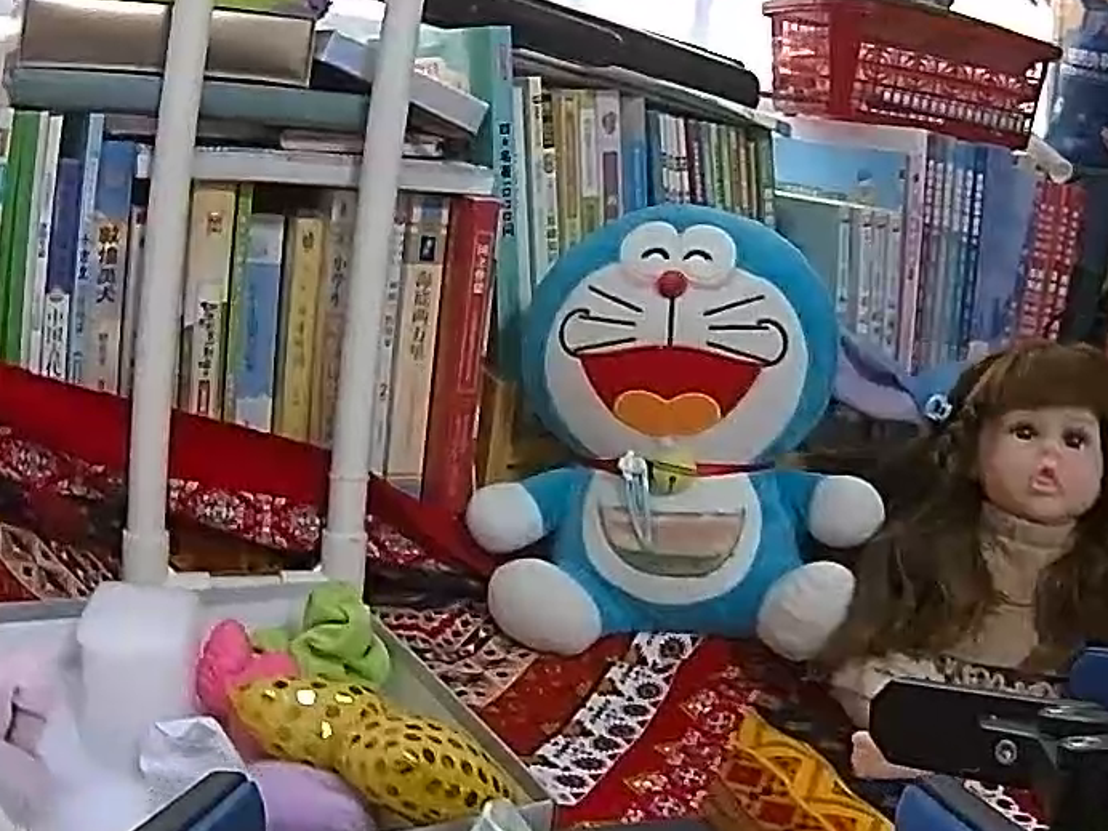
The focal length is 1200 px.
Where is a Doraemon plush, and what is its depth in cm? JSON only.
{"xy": [679, 333], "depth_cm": 61.4}
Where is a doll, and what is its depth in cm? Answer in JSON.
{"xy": [1017, 551], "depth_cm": 59.5}
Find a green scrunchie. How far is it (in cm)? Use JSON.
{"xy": [333, 644], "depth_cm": 49.7}
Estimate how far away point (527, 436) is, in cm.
70.1
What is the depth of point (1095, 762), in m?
0.20
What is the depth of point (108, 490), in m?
0.60
